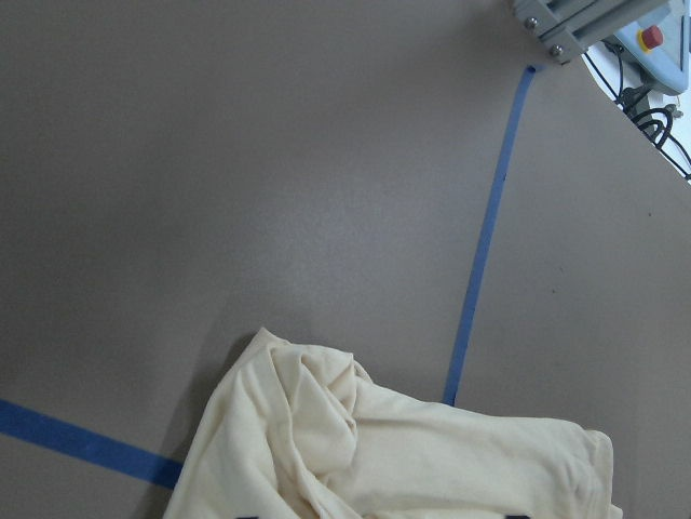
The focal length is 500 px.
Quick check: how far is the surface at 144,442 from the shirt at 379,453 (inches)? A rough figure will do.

around 4 inches

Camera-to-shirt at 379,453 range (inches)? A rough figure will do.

around 9 inches

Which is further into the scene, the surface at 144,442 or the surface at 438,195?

the surface at 438,195

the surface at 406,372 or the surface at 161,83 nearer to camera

the surface at 161,83

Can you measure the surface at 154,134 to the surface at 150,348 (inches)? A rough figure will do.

around 4 inches

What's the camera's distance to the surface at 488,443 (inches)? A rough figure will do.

around 10 inches

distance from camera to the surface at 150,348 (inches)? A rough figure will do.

around 8 inches

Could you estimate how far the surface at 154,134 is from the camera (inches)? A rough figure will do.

around 9 inches

